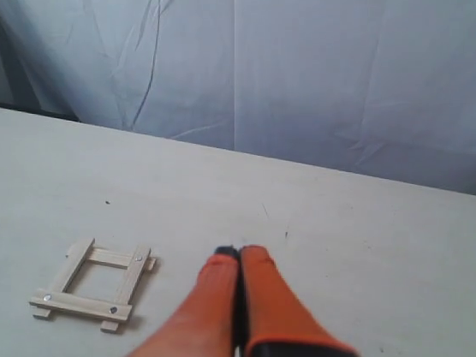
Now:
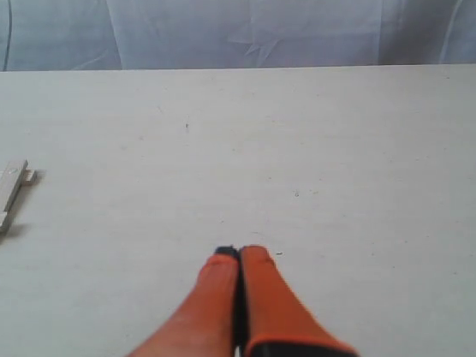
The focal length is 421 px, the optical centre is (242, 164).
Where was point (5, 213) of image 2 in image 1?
[130, 306]
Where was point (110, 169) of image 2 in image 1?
hidden
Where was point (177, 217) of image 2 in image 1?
hidden
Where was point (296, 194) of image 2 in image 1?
[379, 349]
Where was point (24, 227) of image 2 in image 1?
[142, 320]
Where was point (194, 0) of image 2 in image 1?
[312, 95]
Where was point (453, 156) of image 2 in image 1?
out of view
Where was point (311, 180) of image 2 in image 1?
[396, 334]
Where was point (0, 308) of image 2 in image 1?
out of view
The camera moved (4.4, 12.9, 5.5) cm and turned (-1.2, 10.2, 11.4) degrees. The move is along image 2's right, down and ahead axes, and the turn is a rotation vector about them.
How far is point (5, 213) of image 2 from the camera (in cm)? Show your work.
Match in image 1: (130, 306)
Lens distortion: small
Without the rotation = (130, 306) rotated by (1.2, -10.2, -11.4) degrees = (79, 332)
Shift in y = 332 - 213 = 119 px
Pixels from centre = 332 - 164 = 168 px
Depth = (focal length * move down - pixels from centre * move ahead) / shift = (421 * 12.9 - 168 * 5.5) / 119 = (5430.9 - 924) / 119 = 4506.9 / 119 = 37.9 cm
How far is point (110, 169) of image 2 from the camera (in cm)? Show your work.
Match in image 1: hidden, so can't triangulate
Depth by eye ≈ 45.6 cm
